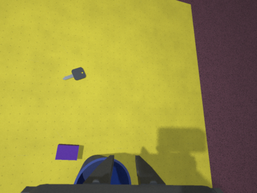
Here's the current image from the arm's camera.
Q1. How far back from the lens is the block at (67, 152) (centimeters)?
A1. 25.3

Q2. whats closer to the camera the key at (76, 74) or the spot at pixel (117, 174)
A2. spot at pixel (117, 174)

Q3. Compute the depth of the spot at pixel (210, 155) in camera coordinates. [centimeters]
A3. 118.4

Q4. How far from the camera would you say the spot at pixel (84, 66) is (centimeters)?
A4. 31.1

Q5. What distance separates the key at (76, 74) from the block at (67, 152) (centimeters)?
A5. 14.8

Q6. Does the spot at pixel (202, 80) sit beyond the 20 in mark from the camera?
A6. Yes.

